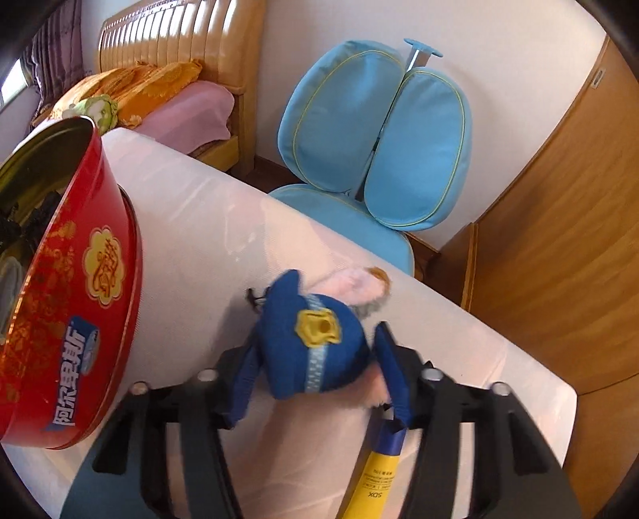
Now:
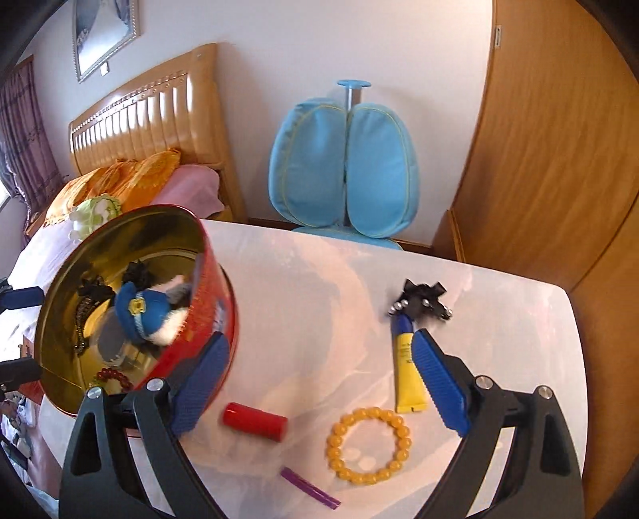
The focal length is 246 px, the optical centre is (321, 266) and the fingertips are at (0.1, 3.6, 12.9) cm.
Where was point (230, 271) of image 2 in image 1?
[149, 236]
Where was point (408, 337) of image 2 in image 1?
[388, 463]
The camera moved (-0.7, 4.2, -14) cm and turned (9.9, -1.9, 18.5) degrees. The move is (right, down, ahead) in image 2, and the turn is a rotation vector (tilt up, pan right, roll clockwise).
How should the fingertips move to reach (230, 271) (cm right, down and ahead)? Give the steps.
Match in image 1: (149, 236)
Lens distortion: too large to triangulate
Depth by eye ≈ 30.2 cm
Right of the camera ≈ -11.8 cm
Down from the camera ≈ 0.7 cm
Offset = (right, down, depth) − fingertips = (-11.8, 0.7, 30.2) − (0.1, 3.6, 12.9) = (-11.9, -2.9, 17.3) cm
Would the fingertips close on that exact spot? no
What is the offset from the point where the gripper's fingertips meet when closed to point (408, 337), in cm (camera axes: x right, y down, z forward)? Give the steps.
Match in image 1: (388, 463)
Lens distortion: too large to triangulate
Depth by eye ≈ 22.2 cm
Right of the camera ≈ 8.5 cm
Down from the camera ≈ 7.0 cm
Offset = (right, down, depth) − fingertips = (8.5, 7.0, 22.2) − (0.1, 3.6, 12.9) = (8.4, 3.4, 9.3) cm
Would the fingertips close on that exact spot? no
